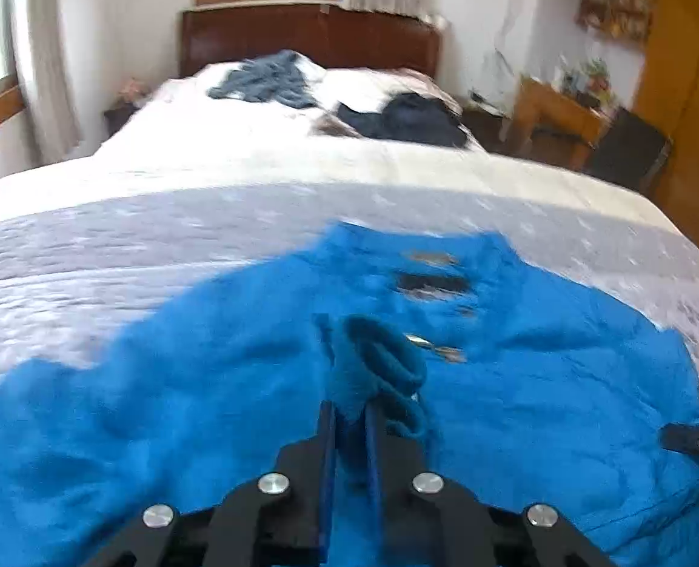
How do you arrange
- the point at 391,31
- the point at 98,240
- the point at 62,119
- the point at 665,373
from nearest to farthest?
the point at 665,373
the point at 98,240
the point at 62,119
the point at 391,31

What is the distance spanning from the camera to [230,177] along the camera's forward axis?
464 millimetres

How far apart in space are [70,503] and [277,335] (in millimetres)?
166

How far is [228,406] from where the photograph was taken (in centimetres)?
20.0

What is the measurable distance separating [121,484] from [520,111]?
9.921ft

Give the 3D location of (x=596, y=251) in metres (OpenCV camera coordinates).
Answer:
(0.335, -0.054, 0.430)

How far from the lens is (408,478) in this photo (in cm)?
7.5

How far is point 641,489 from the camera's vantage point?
16.2cm

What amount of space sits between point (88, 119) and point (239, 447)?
2435mm

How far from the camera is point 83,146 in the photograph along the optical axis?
5.288ft

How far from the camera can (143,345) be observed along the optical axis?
211 mm

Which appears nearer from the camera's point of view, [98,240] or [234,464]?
[234,464]

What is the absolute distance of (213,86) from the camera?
5.996 feet

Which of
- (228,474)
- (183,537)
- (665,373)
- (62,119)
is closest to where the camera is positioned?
(183,537)

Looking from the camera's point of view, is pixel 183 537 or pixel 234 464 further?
pixel 234 464

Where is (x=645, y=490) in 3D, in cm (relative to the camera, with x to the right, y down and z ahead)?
(19.9, 13.0, 16.1)

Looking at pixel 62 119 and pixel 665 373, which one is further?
pixel 62 119

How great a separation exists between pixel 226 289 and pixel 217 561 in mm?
232

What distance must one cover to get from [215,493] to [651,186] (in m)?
1.985

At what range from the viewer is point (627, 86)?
1902mm

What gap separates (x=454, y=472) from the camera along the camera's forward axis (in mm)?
178

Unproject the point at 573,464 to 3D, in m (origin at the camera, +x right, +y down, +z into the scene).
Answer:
(0.141, 0.109, 0.183)

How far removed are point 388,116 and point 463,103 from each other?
6.357ft
